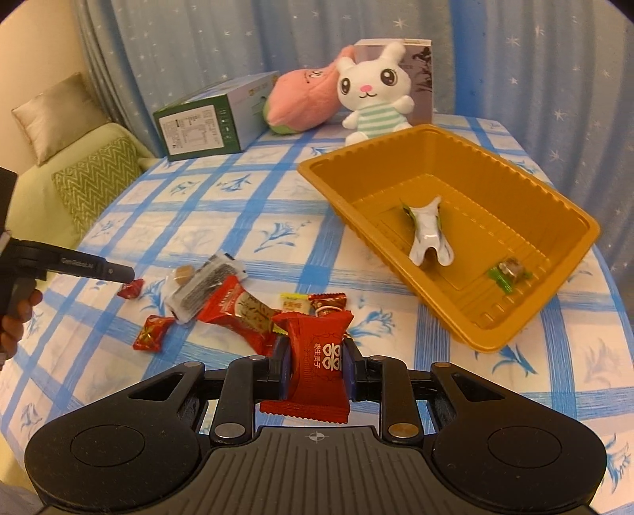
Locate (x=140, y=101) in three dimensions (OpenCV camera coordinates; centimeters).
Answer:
(-83.1, -81.7, 104.5)

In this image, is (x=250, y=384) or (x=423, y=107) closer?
(x=250, y=384)

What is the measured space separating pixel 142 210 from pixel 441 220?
469 mm

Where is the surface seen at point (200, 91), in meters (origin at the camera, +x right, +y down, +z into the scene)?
(-0.274, -0.433, 0.568)

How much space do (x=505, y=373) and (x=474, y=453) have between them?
0.191 m

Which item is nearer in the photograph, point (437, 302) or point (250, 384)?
point (250, 384)

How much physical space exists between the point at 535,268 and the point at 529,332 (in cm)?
8.0

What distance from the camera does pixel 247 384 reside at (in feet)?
0.250

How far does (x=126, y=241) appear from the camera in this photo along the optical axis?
15.55 inches

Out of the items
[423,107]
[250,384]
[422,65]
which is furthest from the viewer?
[423,107]

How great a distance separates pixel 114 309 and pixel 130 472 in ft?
1.104

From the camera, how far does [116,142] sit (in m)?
1.003

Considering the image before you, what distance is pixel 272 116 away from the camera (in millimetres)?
480

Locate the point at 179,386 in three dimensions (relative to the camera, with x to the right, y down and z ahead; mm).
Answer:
(-38, 31, 72)

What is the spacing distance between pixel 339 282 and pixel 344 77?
34.7cm

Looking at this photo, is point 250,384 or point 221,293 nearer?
point 250,384

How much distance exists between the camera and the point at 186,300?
0.875ft

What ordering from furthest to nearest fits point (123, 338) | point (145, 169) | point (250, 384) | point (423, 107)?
point (145, 169) > point (423, 107) > point (123, 338) > point (250, 384)

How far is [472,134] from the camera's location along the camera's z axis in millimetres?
487

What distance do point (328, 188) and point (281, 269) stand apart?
0.095 meters

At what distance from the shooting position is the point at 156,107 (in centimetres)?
105.0

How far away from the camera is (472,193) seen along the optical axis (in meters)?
0.324

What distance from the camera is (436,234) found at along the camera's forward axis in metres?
0.262
